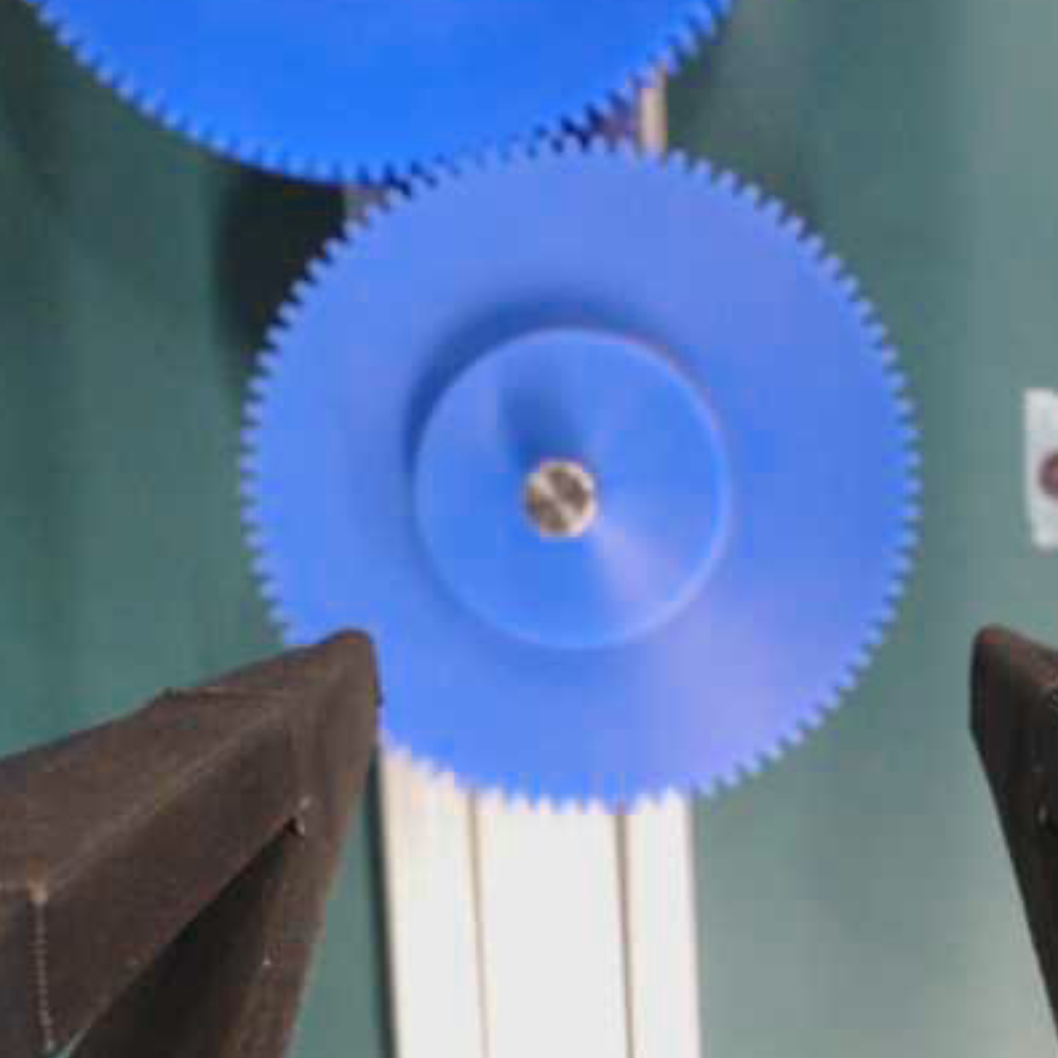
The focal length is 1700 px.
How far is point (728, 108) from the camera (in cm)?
35.2
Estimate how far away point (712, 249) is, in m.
0.30
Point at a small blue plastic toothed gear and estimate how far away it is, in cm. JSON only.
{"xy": [581, 468], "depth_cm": 28.0}
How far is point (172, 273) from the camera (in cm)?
35.9
